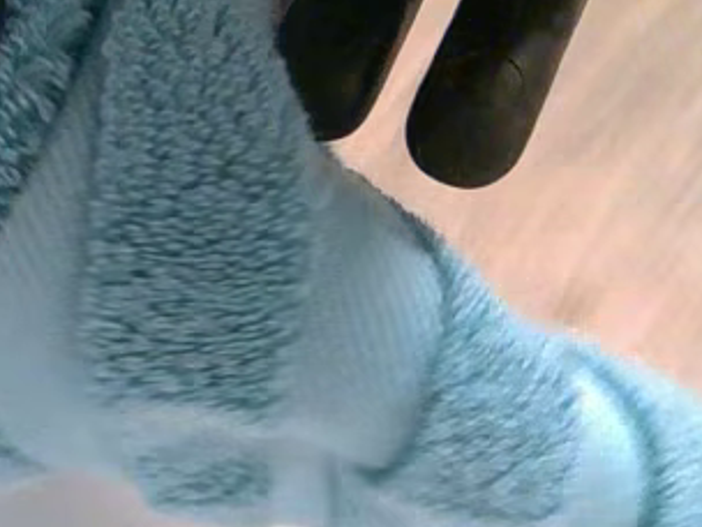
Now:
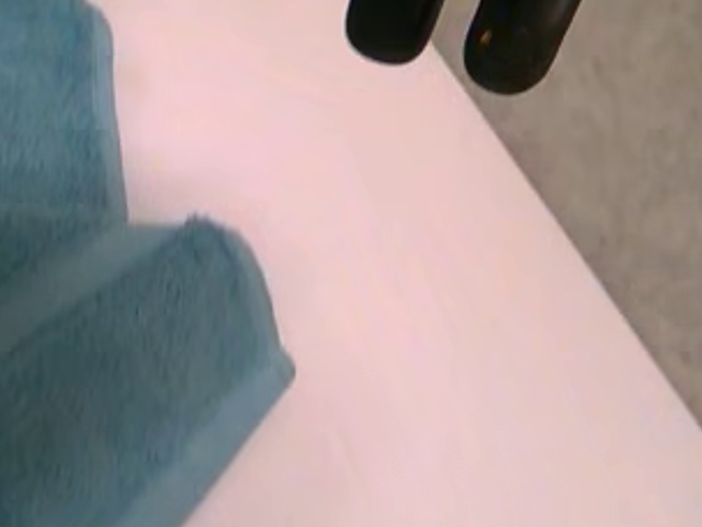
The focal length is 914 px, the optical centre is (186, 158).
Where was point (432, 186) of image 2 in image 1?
out of view
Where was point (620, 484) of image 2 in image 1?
out of view
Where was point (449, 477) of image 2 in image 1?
out of view
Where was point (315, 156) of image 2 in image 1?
out of view
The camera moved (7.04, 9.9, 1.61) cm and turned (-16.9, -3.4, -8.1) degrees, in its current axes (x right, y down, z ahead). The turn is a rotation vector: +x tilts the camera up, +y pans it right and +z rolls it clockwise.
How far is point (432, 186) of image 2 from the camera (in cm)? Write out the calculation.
Same point in image 1: out of view, so can't triangulate
Estimated depth ≈ 57.6 cm
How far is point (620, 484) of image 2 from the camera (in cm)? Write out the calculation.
Same point in image 1: out of view, so can't triangulate
Estimated depth ≈ 51.9 cm
